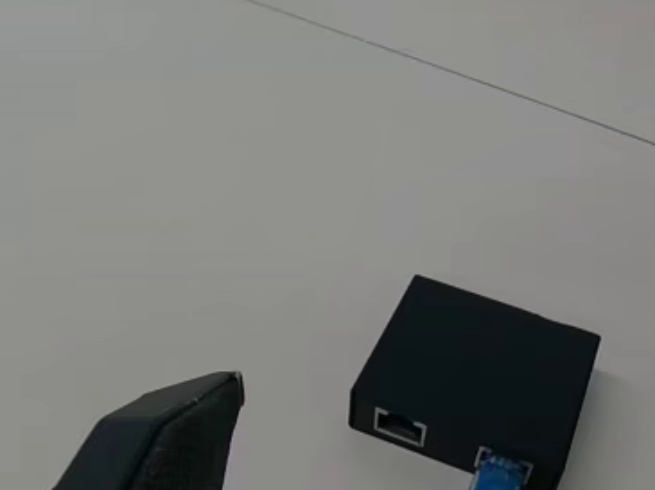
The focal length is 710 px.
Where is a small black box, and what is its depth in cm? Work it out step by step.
Pixel: (467, 377)
Opposite edges: (378, 345), (576, 419)
Size in pixels = sqrt((576 - 378)^2 + (419 - 345)^2) = 211 px
True size: about 4.9 cm
Distance from the camera = focal length * true size / size in pixels = 710 * 4.9 / 211 = 16.5 cm
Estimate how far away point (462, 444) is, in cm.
15.8
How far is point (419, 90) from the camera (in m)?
0.277
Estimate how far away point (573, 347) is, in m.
0.172
